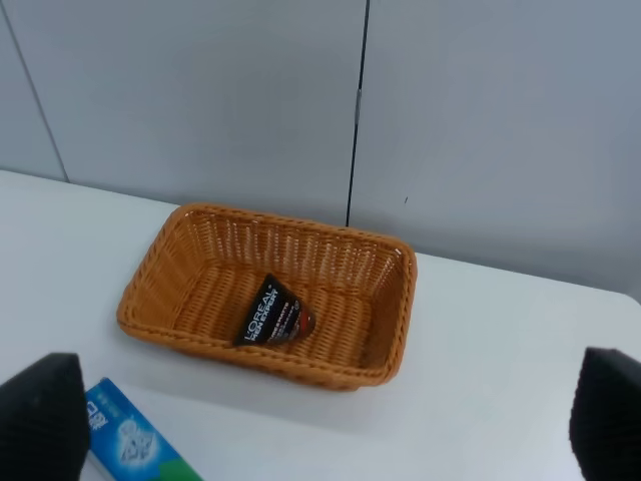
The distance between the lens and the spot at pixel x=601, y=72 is 59.1 centimetres.
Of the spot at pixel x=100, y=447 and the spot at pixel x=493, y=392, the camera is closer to the spot at pixel x=100, y=447.
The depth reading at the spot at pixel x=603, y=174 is 68.2 centimetres.
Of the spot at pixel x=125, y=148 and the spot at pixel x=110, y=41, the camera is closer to the spot at pixel x=110, y=41.
